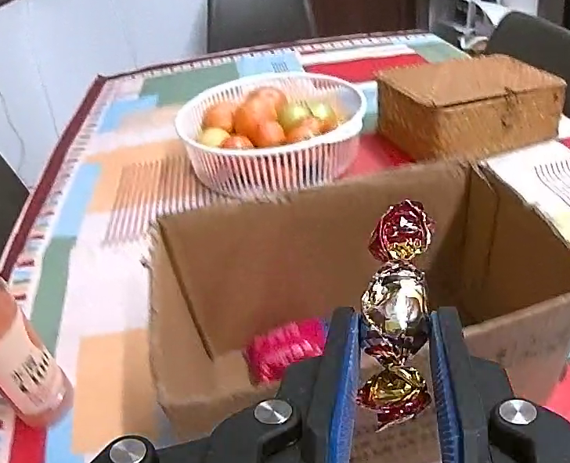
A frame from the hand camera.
The depth of point (174, 365) is 9.9 inches.
The depth of point (77, 307) is 18.7 inches.
The depth of point (317, 194) is 12.6 inches.
The depth of point (69, 278) is 20.1 inches.
The depth of point (232, 16) is 62.6 inches.
The depth of point (438, 268) is 15.1 inches.
